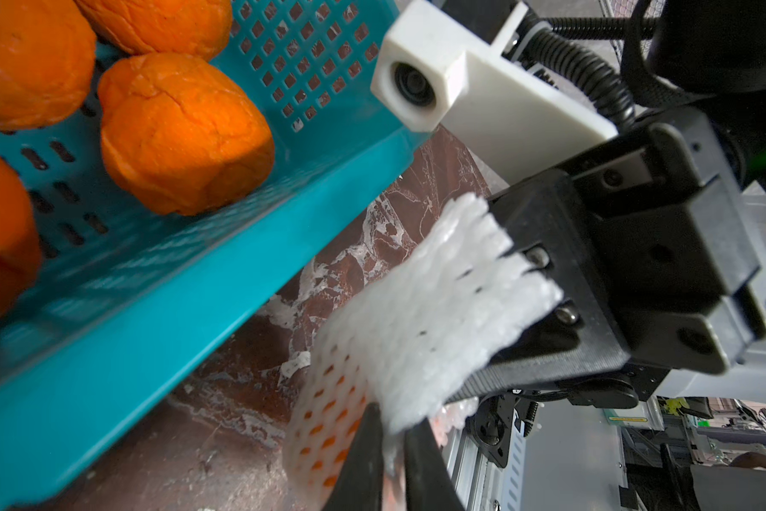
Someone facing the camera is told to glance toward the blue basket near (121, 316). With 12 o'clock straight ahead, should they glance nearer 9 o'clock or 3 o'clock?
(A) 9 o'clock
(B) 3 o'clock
B
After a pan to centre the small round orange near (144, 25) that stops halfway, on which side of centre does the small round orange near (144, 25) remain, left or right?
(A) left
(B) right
A
